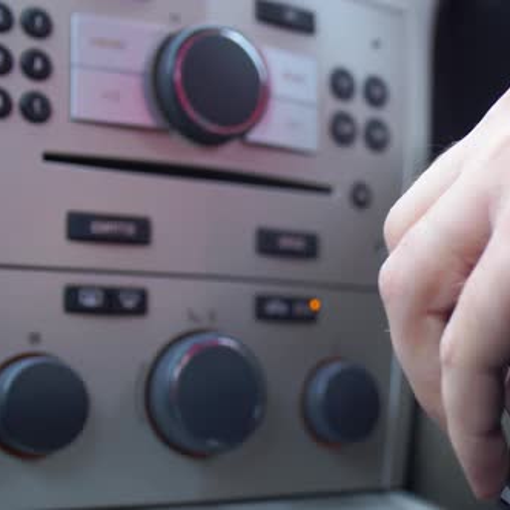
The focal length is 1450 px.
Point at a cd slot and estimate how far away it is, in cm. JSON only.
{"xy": [186, 171], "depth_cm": 60.6}
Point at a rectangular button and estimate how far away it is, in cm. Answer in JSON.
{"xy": [112, 43], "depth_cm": 57.8}
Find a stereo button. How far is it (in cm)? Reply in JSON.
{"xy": [109, 99], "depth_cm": 57.7}
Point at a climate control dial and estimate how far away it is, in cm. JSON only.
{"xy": [206, 394], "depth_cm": 58.3}
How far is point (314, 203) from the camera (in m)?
0.636
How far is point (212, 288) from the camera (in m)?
0.606
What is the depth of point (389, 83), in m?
0.661
